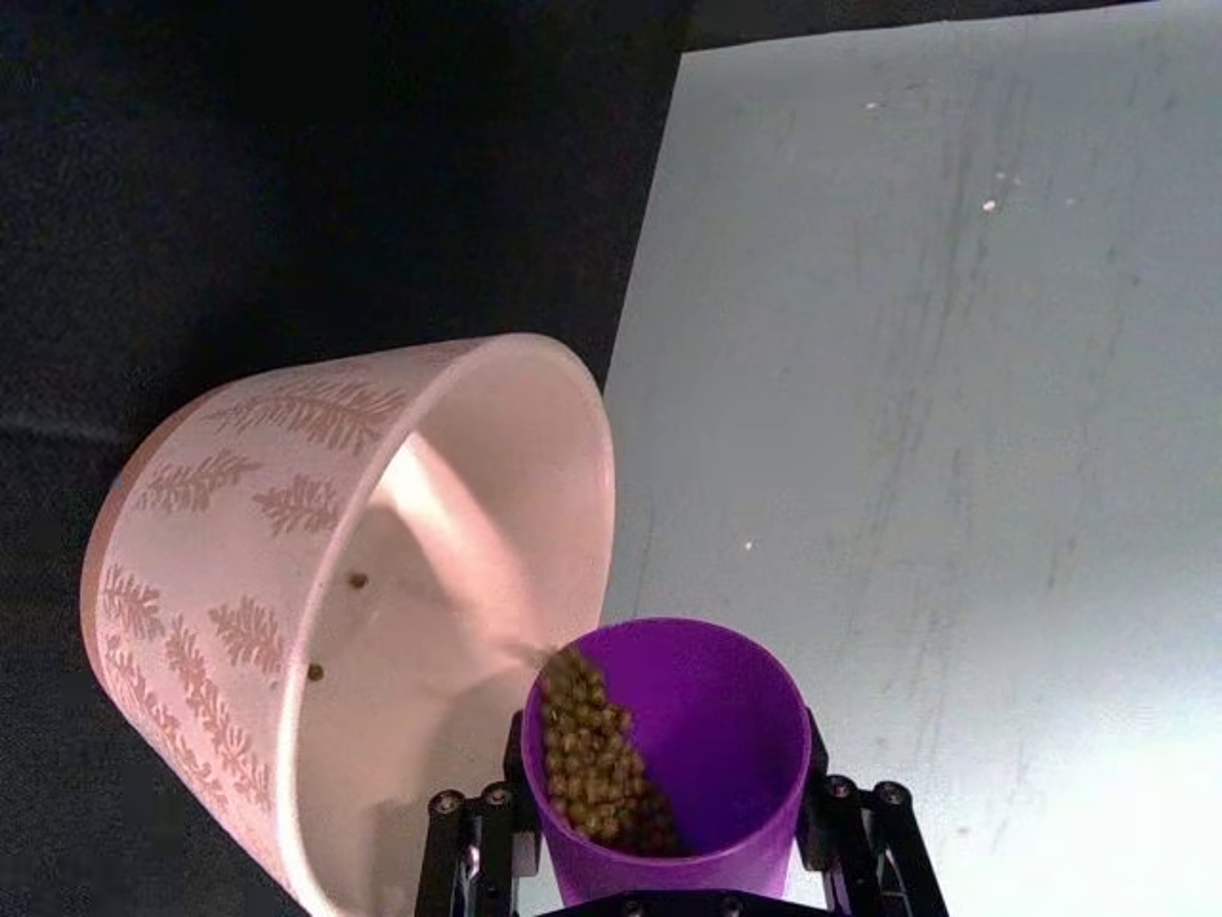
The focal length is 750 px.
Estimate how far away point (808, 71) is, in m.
0.692
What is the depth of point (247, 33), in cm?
17.2
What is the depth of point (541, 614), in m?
0.233
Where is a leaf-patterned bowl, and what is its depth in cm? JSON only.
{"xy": [440, 505], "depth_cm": 23.5}
